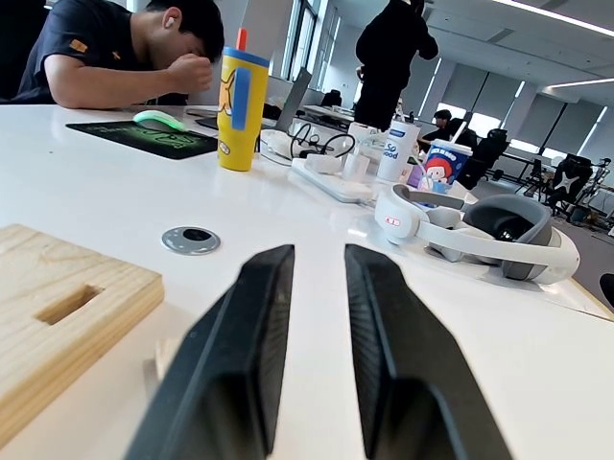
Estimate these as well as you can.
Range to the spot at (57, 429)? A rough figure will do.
13 centimeters
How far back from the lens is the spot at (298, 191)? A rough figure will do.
57 centimeters
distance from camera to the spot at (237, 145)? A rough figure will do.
56 centimeters
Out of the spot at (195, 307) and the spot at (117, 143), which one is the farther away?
the spot at (117, 143)
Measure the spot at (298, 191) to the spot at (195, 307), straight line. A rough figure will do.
38 centimeters
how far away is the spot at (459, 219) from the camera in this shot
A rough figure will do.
51 centimeters
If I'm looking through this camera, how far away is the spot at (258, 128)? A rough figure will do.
58 centimeters
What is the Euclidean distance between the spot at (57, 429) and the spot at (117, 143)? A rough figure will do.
56 centimeters
